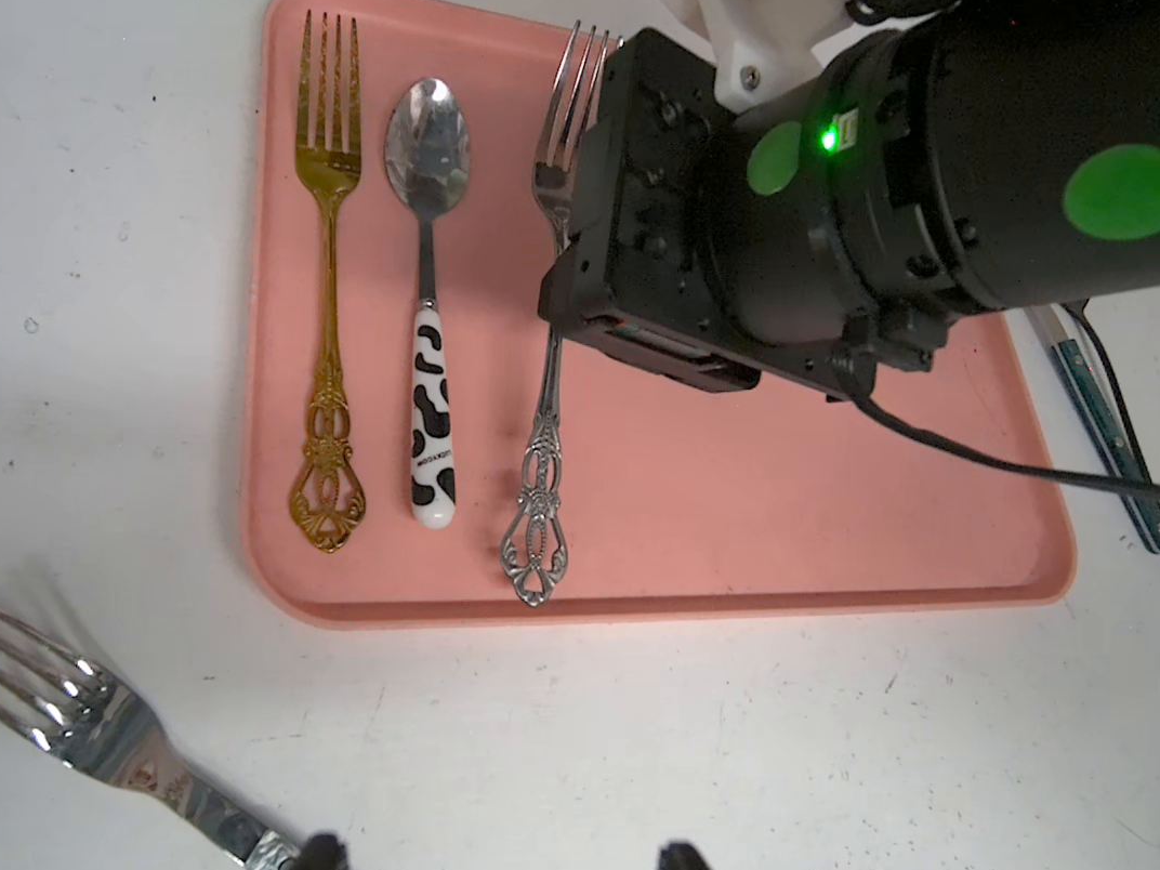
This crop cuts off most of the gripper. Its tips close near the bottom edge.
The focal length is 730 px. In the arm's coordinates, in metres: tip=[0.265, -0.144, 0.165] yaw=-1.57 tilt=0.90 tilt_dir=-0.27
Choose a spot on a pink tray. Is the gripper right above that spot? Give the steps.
Pink tray: pixel (741, 504)
Spot straight below the gripper: (358, 812)
Error right in the image ≈ 0.154 m
Error up in the image ≈ 0.110 m
Image right, in the arm's axes = (cos(yaw), sin(yaw)) = (cos(-1.57), sin(-1.57)) = (0.001, -1.000)
Image up, in the arm's axes = (-sin(yaw), cos(yaw)) = (1.000, 0.001)
Move = error right * image right + error up * image up = 0.154 * (0.001, -1.000) + 0.110 * (1.000, 0.001) = (0.110, -0.154) m
Goal = tip + move = (0.265, -0.144) + (0.110, -0.154) = (0.375, -0.298) m
Distance to move = sqrt(0.110^2 + (-0.154)^2) = 0.189 m
Lined up (within 0.02 m)? 0.189 >= 0.02, so no
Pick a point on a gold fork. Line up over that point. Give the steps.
Gold fork: pixel (330, 504)
Spot straight below the gripper: (358, 812)
Error right in the image ≈ -0.017 m
Error up in the image ≈ 0.092 m
Image right, in the arm's axes = (cos(yaw), sin(yaw)) = (cos(-1.57), sin(-1.57)) = (0.001, -1.000)
Image up, in the arm's axes = (-sin(yaw), cos(yaw)) = (1.000, 0.001)
Move = error right * image right + error up * image up = -0.017 * (0.001, -1.000) + 0.092 * (1.000, 0.001) = (0.092, 0.017) m
Goal = tip + move = (0.265, -0.144) + (0.092, 0.017) = (0.357, -0.127) m
Distance to move = sqrt(0.092^2 + 0.017^2) = 0.094 m
Already lined up (within 0.02 m)? 0.094 >= 0.02, so no
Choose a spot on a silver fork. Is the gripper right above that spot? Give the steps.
Silver fork: pixel (100, 729)
Spot straight below the gripper: (358, 812)
Error right in the image ≈ -0.078 m
Error up in the image ≈ 0.022 m
Image right, in the arm's axes = (cos(yaw), sin(yaw)) = (cos(-1.57), sin(-1.57)) = (0.001, -1.000)
Image up, in the arm's axes = (-sin(yaw), cos(yaw)) = (1.000, 0.001)
Move = error right * image right + error up * image up = -0.078 * (0.001, -1.000) + 0.022 * (1.000, 0.001) = (0.022, 0.078) m
Goal = tip + move = (0.265, -0.144) + (0.022, 0.078) = (0.287, -0.066) m
Distance to move = sqrt(0.022^2 + 0.078^2) = 0.081 m
Lined up (within 0.02 m)? 0.081 >= 0.02, so no
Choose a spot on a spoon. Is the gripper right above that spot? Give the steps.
Spoon: pixel (424, 139)
Spot straight below the gripper: (358, 812)
Error right in the image ≈ 0.007 m
Error up in the image ≈ 0.241 m
Image right, in the arm's axes = (cos(yaw), sin(yaw)) = (cos(-1.57), sin(-1.57)) = (0.001, -1.000)
Image up, in the arm's axes = (-sin(yaw), cos(yaw)) = (1.000, 0.001)
Move = error right * image right + error up * image up = 0.007 * (0.001, -1.000) + 0.241 * (1.000, 0.001) = (0.241, -0.007) m
Goal = tip + move = (0.265, -0.144) + (0.241, -0.007) = (0.506, -0.151) m
Distance to move = sqrt(0.241^2 + (-0.007)^2) = 0.241 m
Lined up (within 0.02 m)? 0.241 >= 0.02, so no
